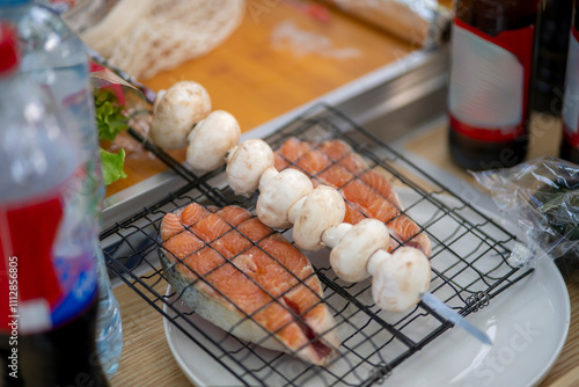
the salmon steak at pixel (248, 282) range from camera: 73.3 cm
nearer item, the metal skewer at pixel (454, 318) vs the white mushroom at pixel (178, 114): the metal skewer
the red bottle label at pixel (490, 82) observed depth: 85.3 cm
the mushroom skewer at pixel (316, 218) observed depth: 73.1 cm
nearer to lens (the surface at (462, 256) / the surface at (224, 90)): the surface at (462, 256)
viewer distance to the surface at (574, 108): 81.8 cm
